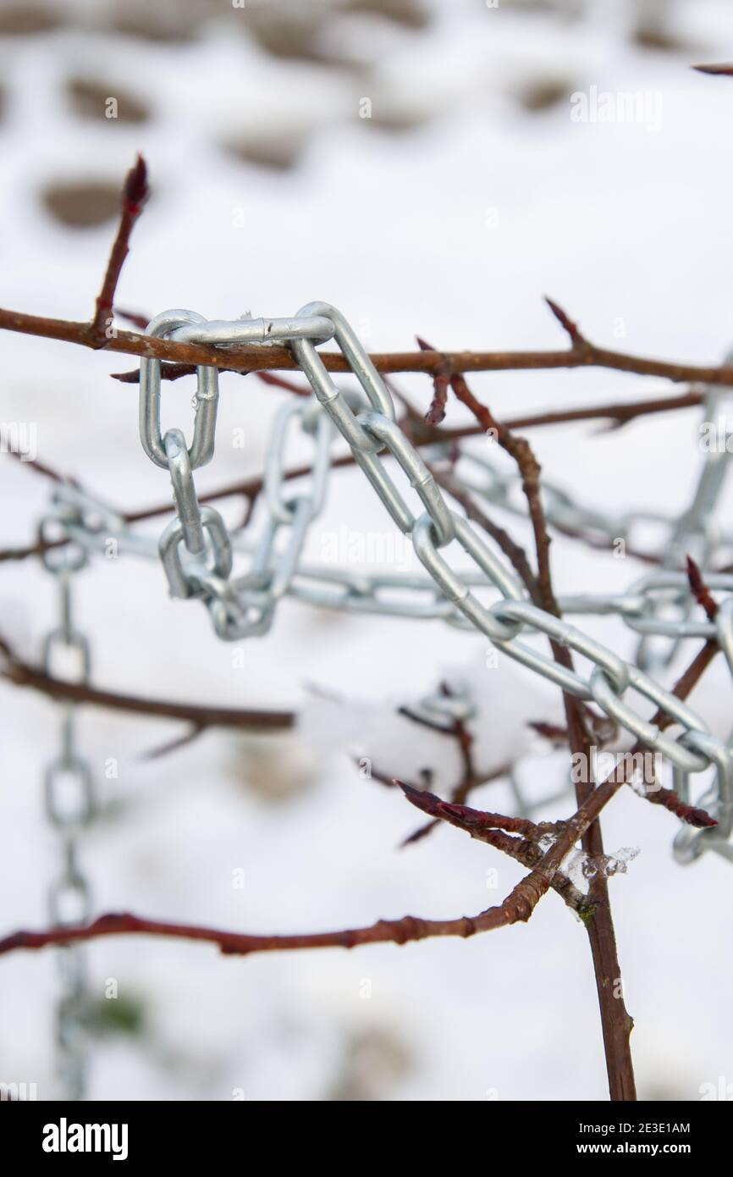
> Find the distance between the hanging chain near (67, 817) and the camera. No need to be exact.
About 75 centimetres
